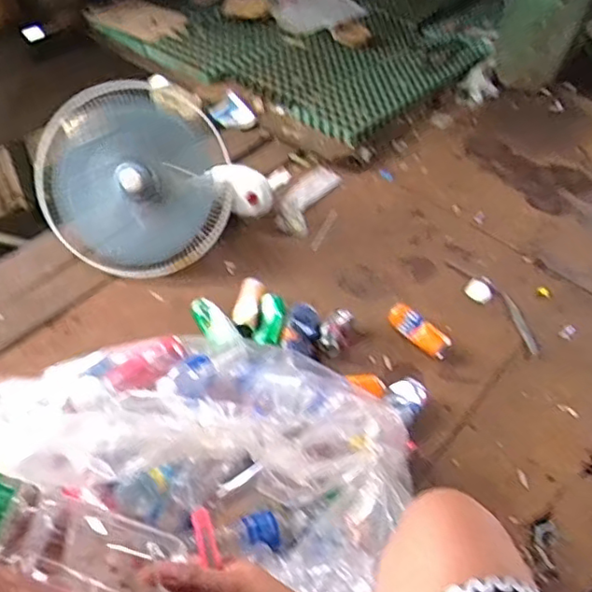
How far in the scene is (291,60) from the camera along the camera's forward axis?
206.0 cm

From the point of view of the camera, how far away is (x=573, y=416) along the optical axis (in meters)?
1.298

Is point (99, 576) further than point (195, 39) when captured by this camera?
No

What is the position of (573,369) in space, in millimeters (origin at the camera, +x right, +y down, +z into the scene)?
(627, 165, 1376)

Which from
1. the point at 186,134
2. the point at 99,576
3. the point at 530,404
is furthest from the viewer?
the point at 186,134

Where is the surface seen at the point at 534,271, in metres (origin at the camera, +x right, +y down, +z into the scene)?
(0.606, -0.063, 1.549)

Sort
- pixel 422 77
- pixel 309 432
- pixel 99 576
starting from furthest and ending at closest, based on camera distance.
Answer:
pixel 422 77
pixel 309 432
pixel 99 576

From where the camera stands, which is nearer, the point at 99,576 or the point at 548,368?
the point at 99,576

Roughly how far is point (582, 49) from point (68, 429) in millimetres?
2291

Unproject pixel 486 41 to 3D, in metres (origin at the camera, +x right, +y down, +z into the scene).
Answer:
(0.680, -0.906, 2.172)

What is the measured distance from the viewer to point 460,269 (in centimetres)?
153.2

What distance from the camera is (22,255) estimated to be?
141.3 centimetres

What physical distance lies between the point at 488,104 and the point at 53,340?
5.155 ft

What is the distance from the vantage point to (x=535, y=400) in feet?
4.290

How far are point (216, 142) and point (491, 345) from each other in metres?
0.792

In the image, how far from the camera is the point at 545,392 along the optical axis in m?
1.326

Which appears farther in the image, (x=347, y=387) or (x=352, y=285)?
(x=352, y=285)

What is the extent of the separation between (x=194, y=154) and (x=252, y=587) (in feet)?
3.921

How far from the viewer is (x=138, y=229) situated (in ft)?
4.614

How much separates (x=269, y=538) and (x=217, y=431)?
0.217 metres

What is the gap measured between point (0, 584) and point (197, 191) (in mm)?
1166

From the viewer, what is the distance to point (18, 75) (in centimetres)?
216.1

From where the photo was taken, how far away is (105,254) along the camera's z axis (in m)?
1.439
